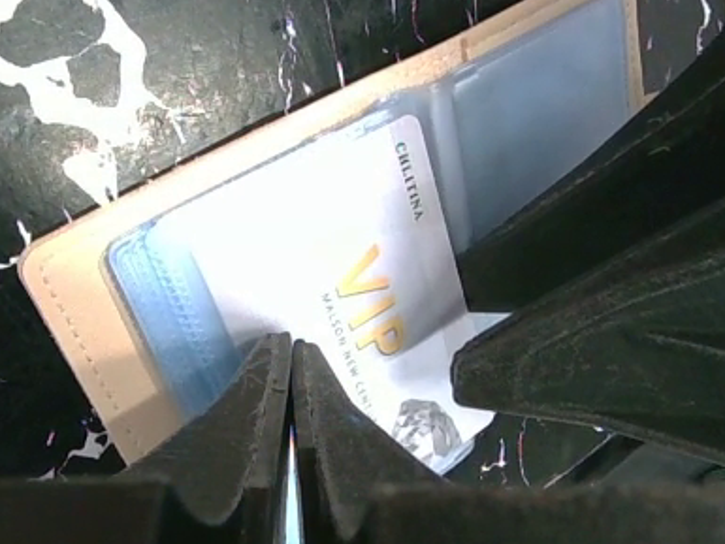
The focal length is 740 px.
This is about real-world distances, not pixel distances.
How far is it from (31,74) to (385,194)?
7.5cm

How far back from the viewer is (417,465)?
8.7 centimetres

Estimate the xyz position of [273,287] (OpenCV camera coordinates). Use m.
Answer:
(-0.018, 0.003, 0.149)

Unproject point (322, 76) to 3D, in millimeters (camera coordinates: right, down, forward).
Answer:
(-8, -39, 147)

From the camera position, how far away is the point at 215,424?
0.310 ft

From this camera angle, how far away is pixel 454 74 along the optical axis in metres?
0.17

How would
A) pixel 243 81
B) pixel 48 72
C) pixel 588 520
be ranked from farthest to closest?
pixel 243 81 → pixel 48 72 → pixel 588 520

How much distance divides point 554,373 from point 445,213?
4.6 cm

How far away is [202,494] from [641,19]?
0.18 meters

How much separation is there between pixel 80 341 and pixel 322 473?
7.1 centimetres

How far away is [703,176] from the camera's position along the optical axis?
6.03 inches

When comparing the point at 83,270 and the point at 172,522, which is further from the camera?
the point at 83,270

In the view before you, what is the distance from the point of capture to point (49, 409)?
0.13m

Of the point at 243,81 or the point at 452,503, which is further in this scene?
the point at 243,81

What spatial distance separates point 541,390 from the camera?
14.9cm

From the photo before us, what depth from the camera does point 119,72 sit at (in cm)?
12.3

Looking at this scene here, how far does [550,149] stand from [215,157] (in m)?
0.09

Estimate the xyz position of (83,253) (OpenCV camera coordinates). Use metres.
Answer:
(-0.049, -0.003, 0.127)

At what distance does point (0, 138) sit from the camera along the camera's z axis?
0.375 ft

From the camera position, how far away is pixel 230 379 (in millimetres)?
114

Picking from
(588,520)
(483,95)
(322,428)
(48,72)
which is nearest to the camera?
(588,520)

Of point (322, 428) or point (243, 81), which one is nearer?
point (322, 428)
